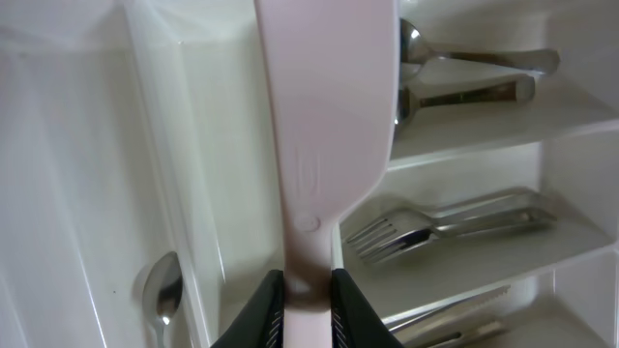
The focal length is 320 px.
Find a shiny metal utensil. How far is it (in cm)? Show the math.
Position in the image: (162, 294)
Edges: (151, 325), (176, 253)
Size in pixels = sqrt((176 - 151)**2 + (325 - 253)**2) = 76 px
True size ~ 5.1 cm
Depth = focal length * true size / size in pixels = 320 * 5.1 / 76 = 21.5 cm
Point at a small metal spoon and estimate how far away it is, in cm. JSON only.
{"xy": [515, 91], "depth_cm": 25.7}
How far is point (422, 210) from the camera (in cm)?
24.9
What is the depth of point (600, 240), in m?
0.256
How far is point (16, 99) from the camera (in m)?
0.169
